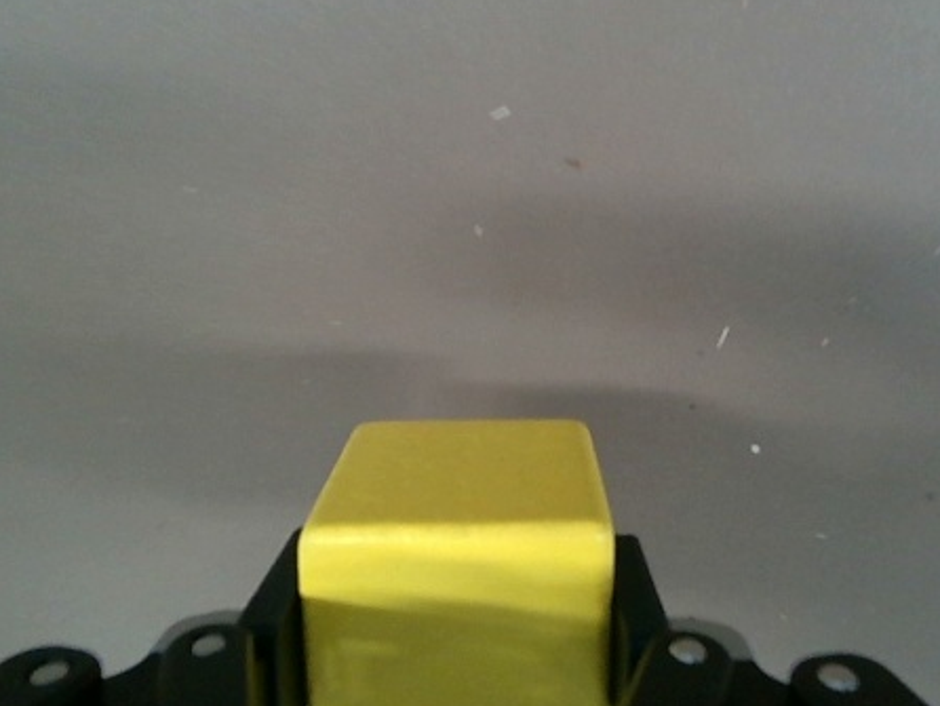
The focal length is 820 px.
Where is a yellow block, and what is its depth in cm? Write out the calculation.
Pixel: (458, 540)
Edge pixels: (304, 601), (608, 601)
Span in the image = 608 - 304 = 304 px
Actual span ~ 4.8 cm
Depth = focal length * actual span / span in the image = 820 * 4.8 / 304 = 12.9 cm
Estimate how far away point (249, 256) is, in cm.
22.2
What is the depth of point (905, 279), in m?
0.22
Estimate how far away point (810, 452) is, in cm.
23.5
